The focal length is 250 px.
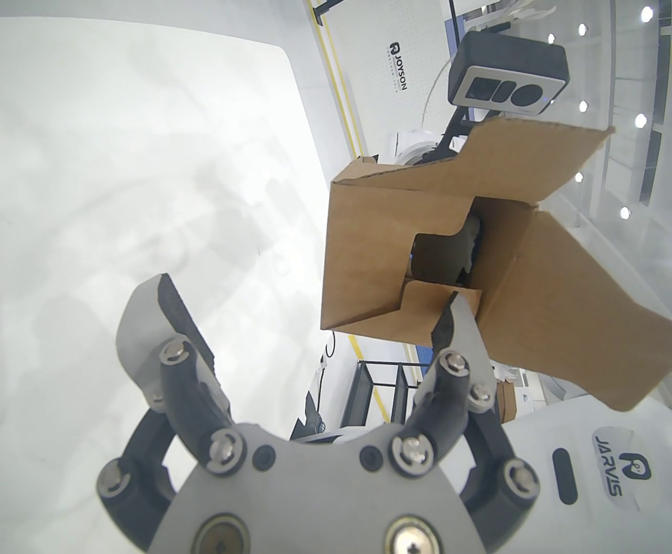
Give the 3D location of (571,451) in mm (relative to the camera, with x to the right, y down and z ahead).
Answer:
(329, 223, 296)

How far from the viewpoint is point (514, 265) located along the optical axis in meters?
0.099

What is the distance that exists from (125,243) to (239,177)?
0.637 feet

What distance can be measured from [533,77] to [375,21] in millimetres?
2911

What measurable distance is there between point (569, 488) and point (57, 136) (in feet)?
2.113

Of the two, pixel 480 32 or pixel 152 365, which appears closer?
pixel 152 365

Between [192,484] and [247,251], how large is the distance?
34.5 cm

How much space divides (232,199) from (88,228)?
18.5 cm

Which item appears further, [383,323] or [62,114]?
[62,114]

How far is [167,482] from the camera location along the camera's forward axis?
0.070 m

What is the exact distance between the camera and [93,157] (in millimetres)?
204

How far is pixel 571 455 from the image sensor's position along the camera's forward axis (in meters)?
0.293

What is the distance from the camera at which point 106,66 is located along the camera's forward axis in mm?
212

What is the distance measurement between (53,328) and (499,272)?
0.288m

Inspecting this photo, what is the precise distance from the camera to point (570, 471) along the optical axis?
28.2 centimetres

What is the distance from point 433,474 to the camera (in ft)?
0.170

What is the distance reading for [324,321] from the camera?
0.140 meters

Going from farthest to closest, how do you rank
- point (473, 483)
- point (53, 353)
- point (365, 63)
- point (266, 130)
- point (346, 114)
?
point (346, 114)
point (365, 63)
point (266, 130)
point (53, 353)
point (473, 483)

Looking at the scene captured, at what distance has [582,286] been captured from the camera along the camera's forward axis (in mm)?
86

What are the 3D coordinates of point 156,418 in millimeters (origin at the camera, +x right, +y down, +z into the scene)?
(-51, 42, 74)

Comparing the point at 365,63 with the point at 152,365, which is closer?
the point at 152,365

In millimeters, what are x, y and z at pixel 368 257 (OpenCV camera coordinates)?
(21, -11, 115)

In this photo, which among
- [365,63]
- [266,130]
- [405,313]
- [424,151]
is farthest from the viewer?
[365,63]
